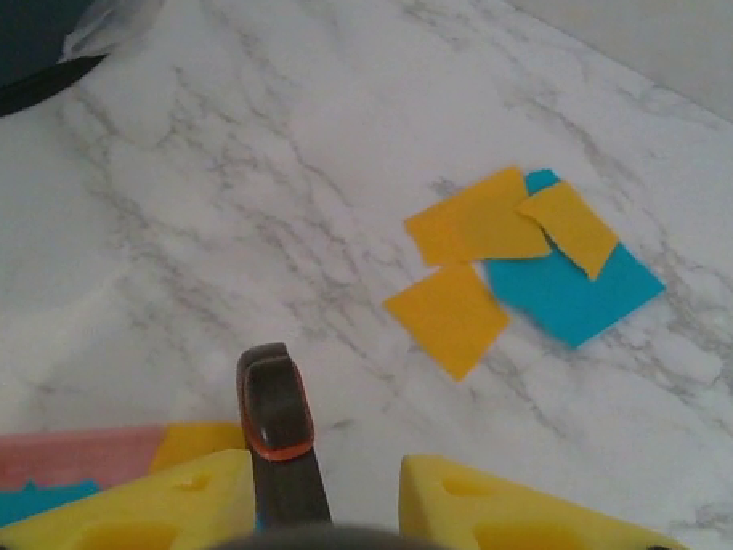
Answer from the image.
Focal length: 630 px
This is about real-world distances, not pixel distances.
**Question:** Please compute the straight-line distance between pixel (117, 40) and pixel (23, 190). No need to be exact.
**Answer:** ~4 inches

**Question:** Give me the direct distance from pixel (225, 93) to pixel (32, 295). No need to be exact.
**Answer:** Around 6 inches, point to point.

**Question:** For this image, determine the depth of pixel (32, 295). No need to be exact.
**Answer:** Roughly 10 inches.

